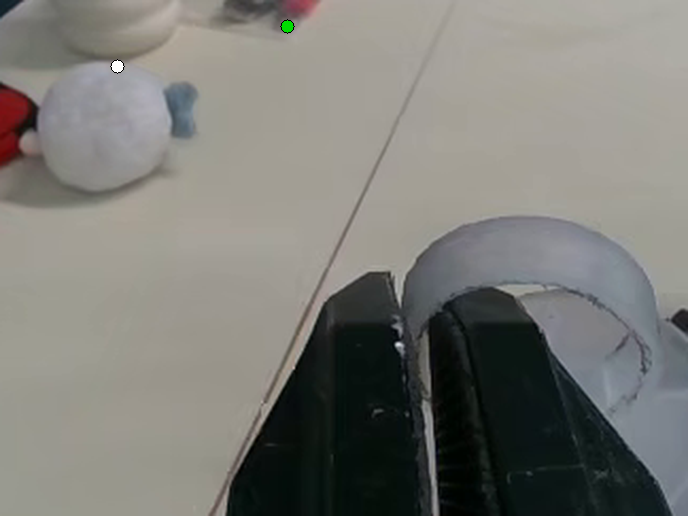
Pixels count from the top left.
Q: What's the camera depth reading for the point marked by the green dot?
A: 656 millimetres
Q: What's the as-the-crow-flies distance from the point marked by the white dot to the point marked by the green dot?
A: 193 millimetres
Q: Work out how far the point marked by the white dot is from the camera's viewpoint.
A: 500 millimetres
